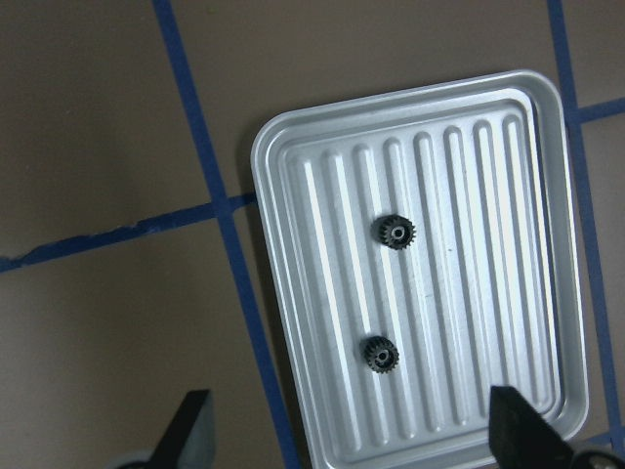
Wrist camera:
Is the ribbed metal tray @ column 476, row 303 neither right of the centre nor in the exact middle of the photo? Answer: no
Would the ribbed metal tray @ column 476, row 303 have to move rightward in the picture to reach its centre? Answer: no
